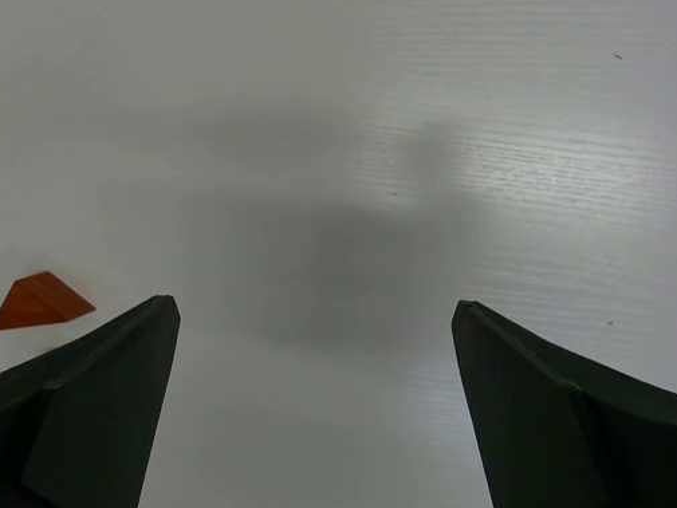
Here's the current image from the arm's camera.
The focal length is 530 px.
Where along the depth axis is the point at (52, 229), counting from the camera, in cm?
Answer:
around 32.9 centimetres
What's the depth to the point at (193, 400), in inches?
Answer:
around 13.1 inches
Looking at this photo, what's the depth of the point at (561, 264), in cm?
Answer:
around 28.1 centimetres
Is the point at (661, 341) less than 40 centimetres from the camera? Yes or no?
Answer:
yes
